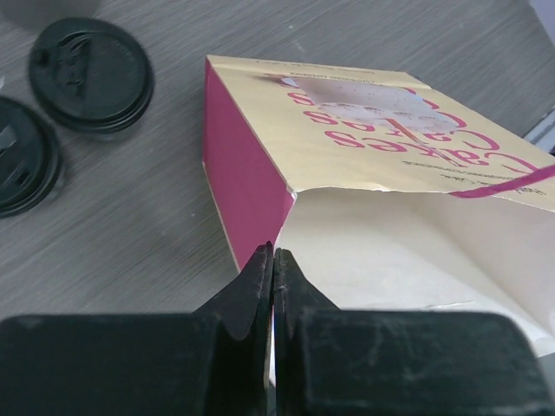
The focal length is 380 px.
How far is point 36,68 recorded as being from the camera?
266mm

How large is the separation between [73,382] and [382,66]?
0.512 meters

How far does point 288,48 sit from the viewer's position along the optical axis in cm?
44.1

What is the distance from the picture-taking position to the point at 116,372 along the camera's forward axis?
31 millimetres

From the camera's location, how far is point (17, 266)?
342 millimetres

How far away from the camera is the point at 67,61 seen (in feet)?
0.901

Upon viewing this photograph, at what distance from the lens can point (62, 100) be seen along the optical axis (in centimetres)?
26.9

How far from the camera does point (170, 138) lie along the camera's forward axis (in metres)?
0.393

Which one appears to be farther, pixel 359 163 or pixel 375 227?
pixel 375 227

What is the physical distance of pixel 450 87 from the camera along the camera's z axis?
0.507m

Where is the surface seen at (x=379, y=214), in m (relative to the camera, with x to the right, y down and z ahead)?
(0.081, 0.005, 0.299)

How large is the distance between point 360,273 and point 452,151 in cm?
9.8

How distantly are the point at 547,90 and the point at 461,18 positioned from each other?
178 mm

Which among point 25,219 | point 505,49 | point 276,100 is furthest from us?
point 505,49

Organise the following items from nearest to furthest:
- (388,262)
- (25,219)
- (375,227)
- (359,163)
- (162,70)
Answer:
1. (359,163)
2. (388,262)
3. (375,227)
4. (25,219)
5. (162,70)

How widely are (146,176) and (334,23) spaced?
0.293 m

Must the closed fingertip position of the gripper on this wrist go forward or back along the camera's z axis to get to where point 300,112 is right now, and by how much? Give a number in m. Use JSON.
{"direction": "forward", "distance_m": 0.069}

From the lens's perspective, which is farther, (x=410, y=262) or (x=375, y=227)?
(x=375, y=227)

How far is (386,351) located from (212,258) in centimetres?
37.3

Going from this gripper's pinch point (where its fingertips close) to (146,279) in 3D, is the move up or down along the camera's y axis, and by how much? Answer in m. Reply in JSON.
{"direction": "down", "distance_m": 0.053}

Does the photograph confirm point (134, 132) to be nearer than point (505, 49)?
Yes

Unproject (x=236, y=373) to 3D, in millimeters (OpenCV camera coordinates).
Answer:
(-6, 23, 51)

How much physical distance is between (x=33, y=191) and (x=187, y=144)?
0.539ft

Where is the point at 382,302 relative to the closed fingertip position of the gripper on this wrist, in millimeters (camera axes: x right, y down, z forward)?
(69, 42, 88)

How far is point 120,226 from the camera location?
1.217ft

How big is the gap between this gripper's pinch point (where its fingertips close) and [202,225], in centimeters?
25.7

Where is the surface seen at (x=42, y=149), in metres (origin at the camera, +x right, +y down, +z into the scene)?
(-0.165, -0.041, 0.261)
